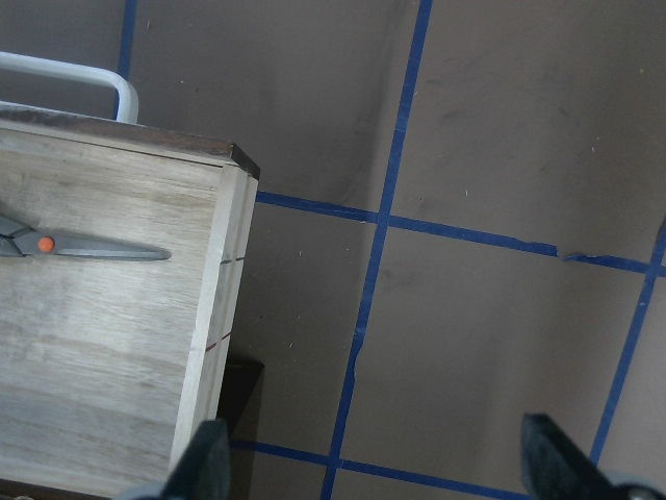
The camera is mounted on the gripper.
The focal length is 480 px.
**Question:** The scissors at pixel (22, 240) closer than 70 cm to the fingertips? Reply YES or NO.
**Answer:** YES

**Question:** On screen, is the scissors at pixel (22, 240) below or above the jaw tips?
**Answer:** above

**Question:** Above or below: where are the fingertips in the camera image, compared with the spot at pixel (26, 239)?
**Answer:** below

